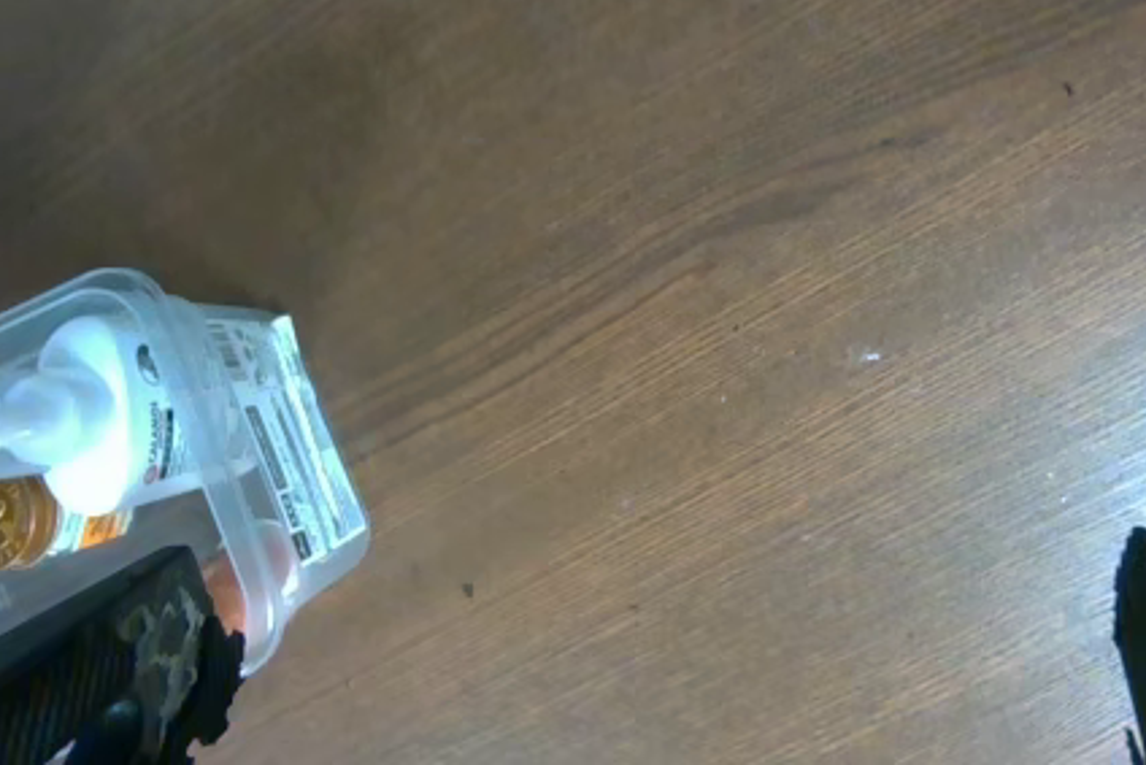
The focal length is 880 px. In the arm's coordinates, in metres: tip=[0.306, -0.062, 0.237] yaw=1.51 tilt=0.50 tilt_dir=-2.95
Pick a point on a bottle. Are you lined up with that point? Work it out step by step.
Bottle: pixel (14, 525)
Going straight down, the gripper lands at: (717, 402)
Error right in the image ≈ -0.251 m
Error up in the image ≈ -0.046 m
Image right, in the arm's axes = (cos(yaw), sin(yaw)) = (cos(1.51), sin(1.51)) = (0.061, 0.998)
Image up, in the arm's axes = (-sin(yaw), cos(yaw)) = (-0.998, 0.061)
Move = error right × image right + error up × image up = -0.251 × (0.061, 0.998) + (-0.046) × (-0.998, 0.061) = (0.031, -0.253) m
Goal = tip + move = (0.306, -0.062) + (0.031, -0.253) = (0.337, -0.315) m
Distance to move = √(0.031² + (-0.253)²) = 0.255 m
Lined up (within 0.02 m)? 0.255 ≥ 0.02, so no
